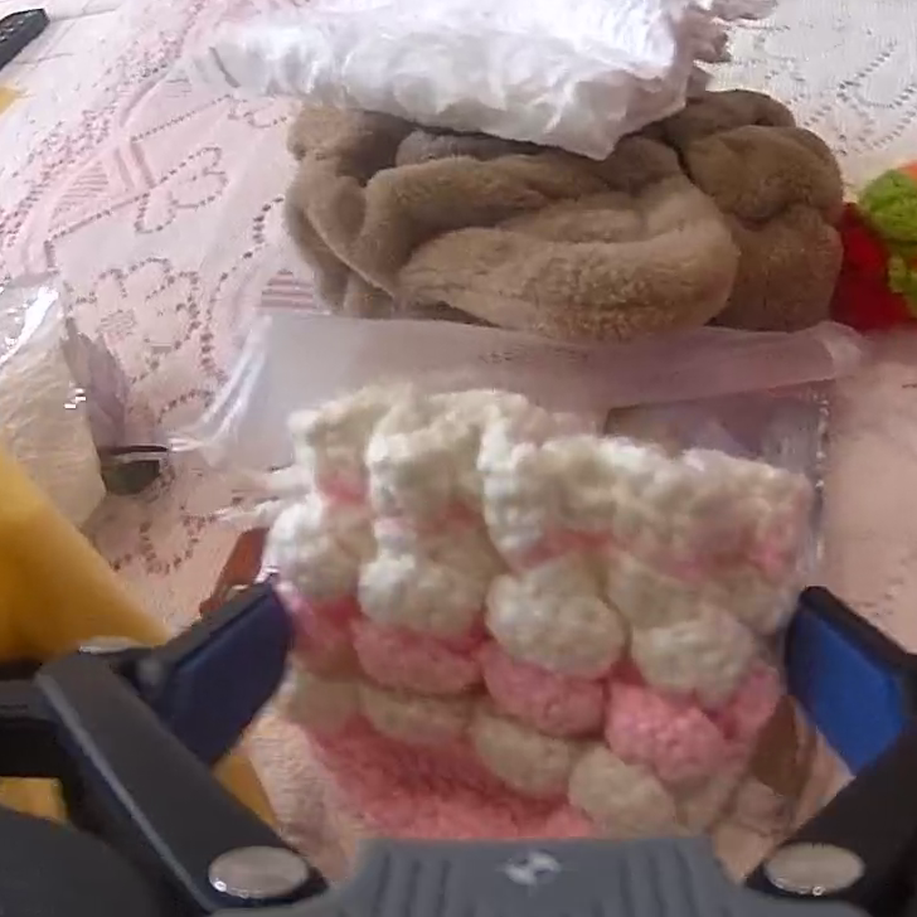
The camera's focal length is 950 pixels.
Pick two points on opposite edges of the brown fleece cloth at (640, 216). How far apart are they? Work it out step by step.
Physical size ≈ 13.0 cm
Endpoints: (290, 230), (839, 209)
Apparent size = √((839 − 290)² + (230 − 209)²) = 549 px
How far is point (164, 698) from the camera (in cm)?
9.3
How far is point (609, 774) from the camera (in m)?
0.139
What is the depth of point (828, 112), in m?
0.314
